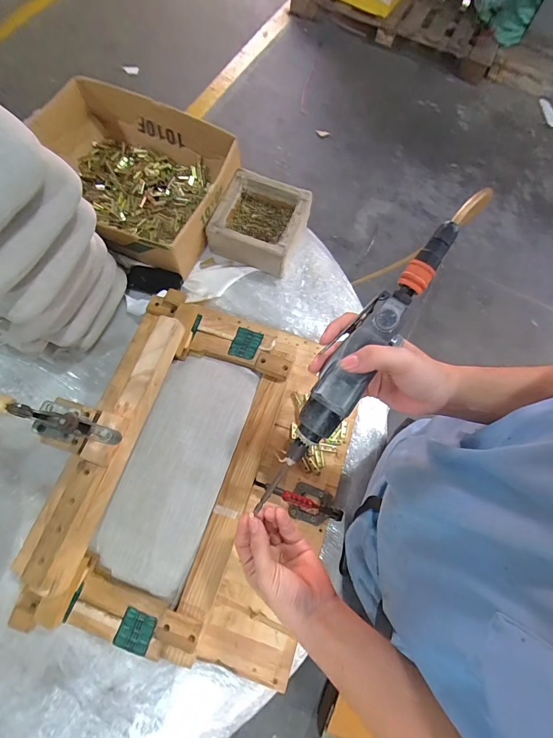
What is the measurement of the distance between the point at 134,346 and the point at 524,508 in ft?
1.95

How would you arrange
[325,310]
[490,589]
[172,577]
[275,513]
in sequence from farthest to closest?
[325,310] → [172,577] → [275,513] → [490,589]

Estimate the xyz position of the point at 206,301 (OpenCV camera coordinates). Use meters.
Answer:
(-0.142, -0.136, 0.724)

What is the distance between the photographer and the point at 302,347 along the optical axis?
69.0 centimetres

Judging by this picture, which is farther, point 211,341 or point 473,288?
point 473,288

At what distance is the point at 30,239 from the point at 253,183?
0.49 metres

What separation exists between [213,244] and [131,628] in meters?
0.66

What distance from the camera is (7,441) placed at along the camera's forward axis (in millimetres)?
630

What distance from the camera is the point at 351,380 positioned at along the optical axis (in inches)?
14.40

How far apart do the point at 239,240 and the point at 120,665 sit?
2.406 ft

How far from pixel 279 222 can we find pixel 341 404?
1.806ft

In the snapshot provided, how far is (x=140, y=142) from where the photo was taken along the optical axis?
0.84m

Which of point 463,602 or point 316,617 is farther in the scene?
point 316,617

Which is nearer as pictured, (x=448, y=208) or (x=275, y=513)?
(x=275, y=513)

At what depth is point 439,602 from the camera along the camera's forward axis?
29.2 cm

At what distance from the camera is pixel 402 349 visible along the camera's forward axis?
1.147ft

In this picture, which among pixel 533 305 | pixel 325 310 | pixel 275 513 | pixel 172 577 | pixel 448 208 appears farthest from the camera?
pixel 448 208

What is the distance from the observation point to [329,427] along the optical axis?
37.6 cm

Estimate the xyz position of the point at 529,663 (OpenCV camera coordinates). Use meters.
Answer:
(0.135, 0.157, 0.191)

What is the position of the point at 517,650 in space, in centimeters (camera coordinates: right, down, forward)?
(13.6, 15.9, 20.2)

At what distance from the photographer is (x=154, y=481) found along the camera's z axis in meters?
0.55

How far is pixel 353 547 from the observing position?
537 mm

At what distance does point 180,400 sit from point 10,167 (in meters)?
0.36
